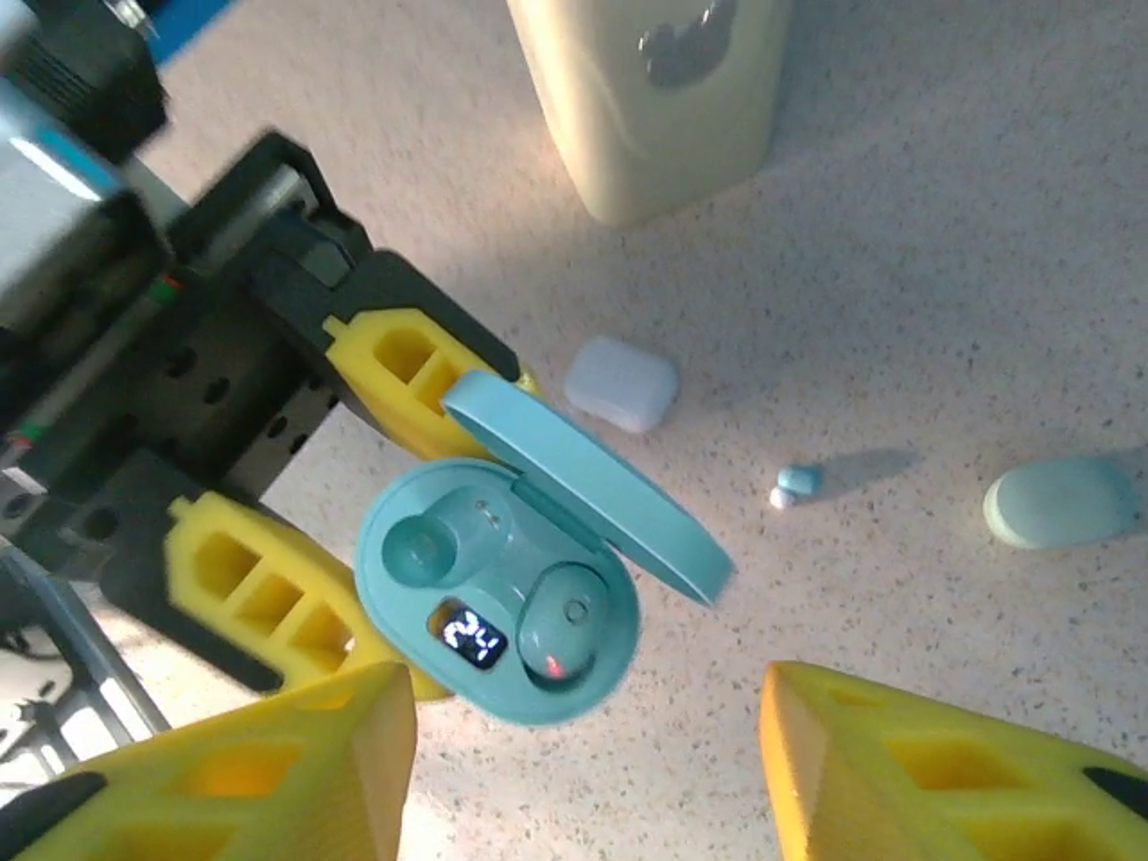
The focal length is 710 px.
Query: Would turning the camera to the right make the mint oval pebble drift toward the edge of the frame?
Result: No.
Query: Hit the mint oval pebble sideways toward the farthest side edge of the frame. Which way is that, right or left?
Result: Left.
